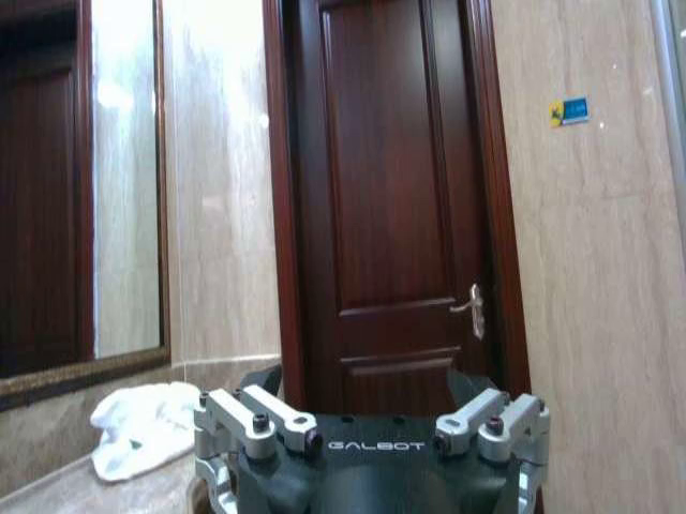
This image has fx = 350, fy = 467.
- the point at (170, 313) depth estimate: 125.0 cm.
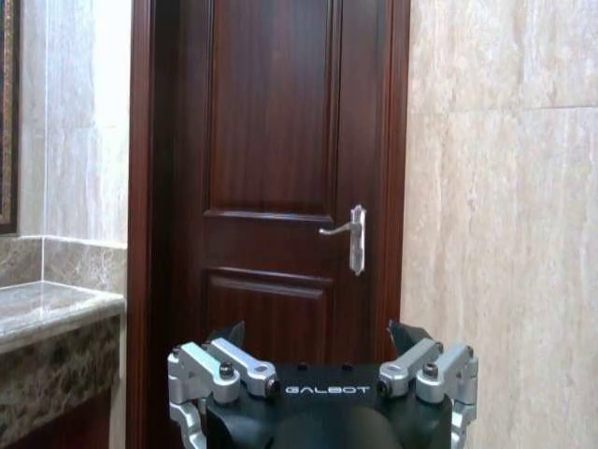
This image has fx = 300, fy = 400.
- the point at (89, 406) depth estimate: 93.9 cm.
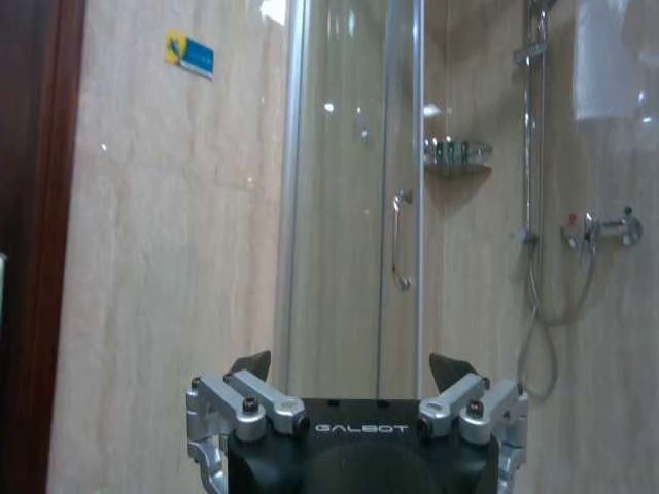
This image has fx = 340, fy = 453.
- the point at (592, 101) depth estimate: 62.6 cm.
